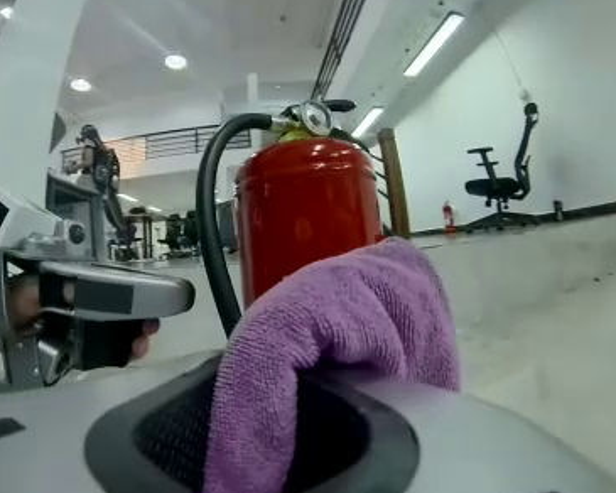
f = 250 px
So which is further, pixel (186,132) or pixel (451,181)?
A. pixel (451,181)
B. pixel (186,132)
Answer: B. pixel (186,132)
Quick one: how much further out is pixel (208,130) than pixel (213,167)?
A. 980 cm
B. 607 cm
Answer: B. 607 cm
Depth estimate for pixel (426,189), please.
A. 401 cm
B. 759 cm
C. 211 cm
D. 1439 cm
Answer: A. 401 cm
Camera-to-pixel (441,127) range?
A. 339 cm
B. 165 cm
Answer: A. 339 cm
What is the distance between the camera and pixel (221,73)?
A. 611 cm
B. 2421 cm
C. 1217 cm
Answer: A. 611 cm
